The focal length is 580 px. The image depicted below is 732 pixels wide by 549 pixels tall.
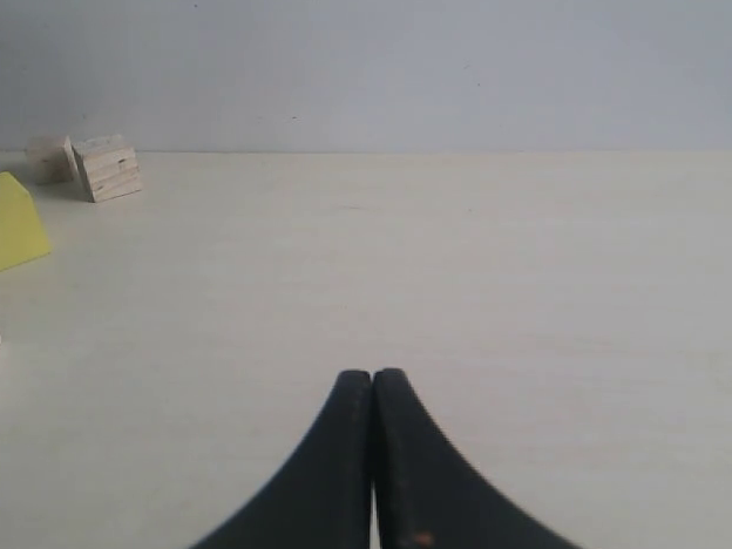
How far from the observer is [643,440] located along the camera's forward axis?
0.332 meters

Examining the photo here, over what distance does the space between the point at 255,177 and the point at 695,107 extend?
490 millimetres

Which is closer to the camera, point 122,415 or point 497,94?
point 122,415

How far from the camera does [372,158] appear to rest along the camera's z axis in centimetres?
66.9

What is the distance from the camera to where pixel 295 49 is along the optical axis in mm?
619

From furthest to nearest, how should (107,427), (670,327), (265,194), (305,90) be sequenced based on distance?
(305,90)
(265,194)
(670,327)
(107,427)

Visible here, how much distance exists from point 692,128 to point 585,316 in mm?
362

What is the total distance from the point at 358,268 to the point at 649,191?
324 mm

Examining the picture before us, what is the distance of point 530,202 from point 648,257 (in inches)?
4.94

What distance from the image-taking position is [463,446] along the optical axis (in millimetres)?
331

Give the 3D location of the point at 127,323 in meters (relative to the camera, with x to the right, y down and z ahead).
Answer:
(-0.175, 0.035, 0.428)

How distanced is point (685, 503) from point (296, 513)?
29.9 cm

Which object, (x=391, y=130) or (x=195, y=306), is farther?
(x=391, y=130)

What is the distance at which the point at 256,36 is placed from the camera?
61.3 centimetres

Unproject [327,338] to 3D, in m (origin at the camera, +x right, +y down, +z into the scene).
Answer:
(-0.027, 0.045, 0.409)

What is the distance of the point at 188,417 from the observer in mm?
353

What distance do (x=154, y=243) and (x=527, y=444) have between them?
0.359 metres

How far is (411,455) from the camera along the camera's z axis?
3.30 inches

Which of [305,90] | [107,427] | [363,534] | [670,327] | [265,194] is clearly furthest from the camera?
[305,90]

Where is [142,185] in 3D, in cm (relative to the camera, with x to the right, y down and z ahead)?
(-23.5, -9.3, 60.8)

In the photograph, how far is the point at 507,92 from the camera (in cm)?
63.4

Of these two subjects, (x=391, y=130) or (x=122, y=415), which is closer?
(x=122, y=415)

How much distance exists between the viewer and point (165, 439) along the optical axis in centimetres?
34.0
